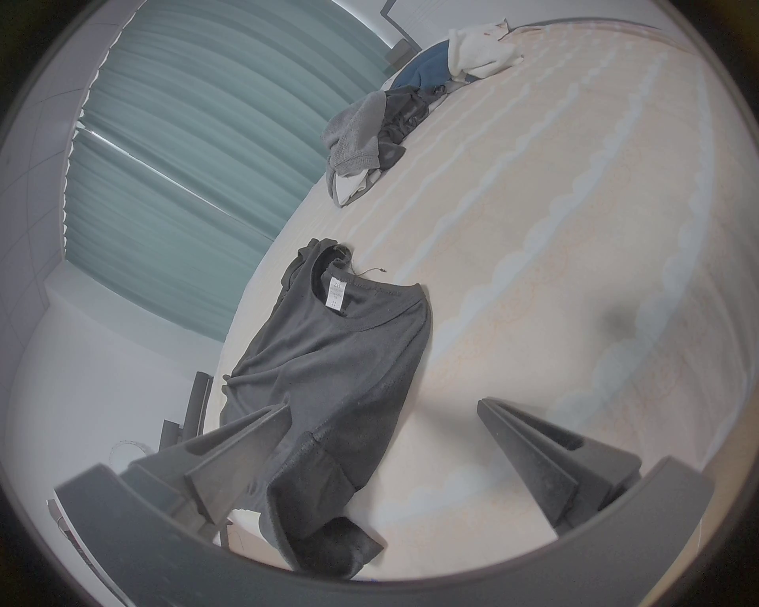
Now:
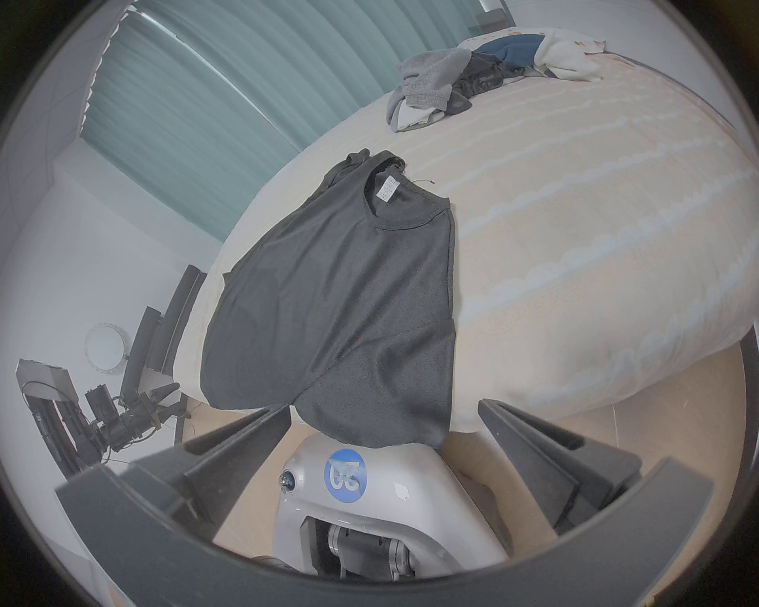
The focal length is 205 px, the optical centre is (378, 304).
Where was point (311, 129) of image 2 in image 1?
[277, 217]
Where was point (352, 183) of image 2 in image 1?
[304, 285]
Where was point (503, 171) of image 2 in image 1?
[464, 228]
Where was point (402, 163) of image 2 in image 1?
[345, 251]
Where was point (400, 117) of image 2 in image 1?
[338, 191]
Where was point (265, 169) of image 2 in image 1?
[245, 266]
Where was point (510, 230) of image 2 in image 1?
[500, 335]
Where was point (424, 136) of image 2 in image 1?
[366, 205]
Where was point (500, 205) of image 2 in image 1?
[475, 290]
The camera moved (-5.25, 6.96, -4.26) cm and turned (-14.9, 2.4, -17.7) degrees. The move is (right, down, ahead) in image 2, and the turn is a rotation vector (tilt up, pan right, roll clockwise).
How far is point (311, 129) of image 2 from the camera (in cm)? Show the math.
Match in image 1: (277, 217)
Lens distortion: too large to triangulate
Depth ~ 122.2 cm
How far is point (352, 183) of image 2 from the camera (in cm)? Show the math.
Match in image 1: (304, 285)
Lens distortion: too large to triangulate
Depth ~ 31.0 cm
